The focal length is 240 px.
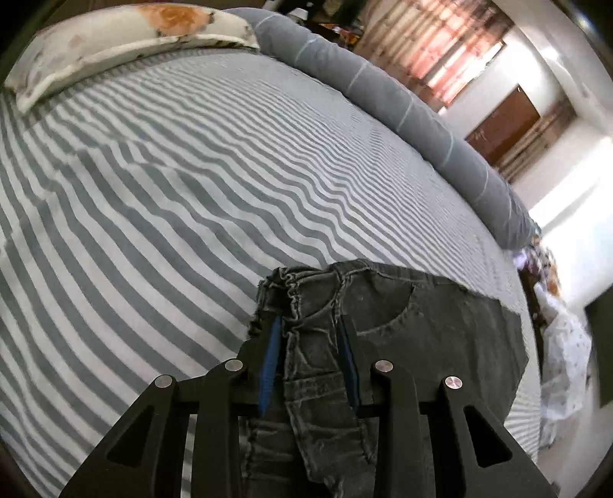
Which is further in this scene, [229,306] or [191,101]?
[191,101]

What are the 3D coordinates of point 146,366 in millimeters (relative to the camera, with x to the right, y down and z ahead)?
(-81, 55, 89)

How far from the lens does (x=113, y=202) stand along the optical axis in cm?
11.6

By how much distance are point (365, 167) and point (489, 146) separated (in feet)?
11.669

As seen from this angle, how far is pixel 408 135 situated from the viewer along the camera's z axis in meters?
0.624

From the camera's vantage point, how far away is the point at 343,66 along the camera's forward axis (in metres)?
0.531

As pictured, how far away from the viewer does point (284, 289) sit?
0.147m

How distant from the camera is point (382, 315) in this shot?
0.586 feet

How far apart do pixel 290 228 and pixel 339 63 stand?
0.672 metres

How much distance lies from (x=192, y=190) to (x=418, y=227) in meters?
0.303

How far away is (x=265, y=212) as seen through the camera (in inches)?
7.16

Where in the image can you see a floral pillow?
(115, 42)

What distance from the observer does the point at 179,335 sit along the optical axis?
107 millimetres

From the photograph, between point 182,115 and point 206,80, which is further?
point 206,80

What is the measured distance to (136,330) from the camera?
9.5cm

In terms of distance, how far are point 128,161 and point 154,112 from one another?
0.089m

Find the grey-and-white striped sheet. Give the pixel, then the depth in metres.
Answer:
[172, 199], 0.143 metres

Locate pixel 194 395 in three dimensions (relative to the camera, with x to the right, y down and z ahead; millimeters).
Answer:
(-37, 45, 61)

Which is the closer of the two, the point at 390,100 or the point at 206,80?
the point at 206,80
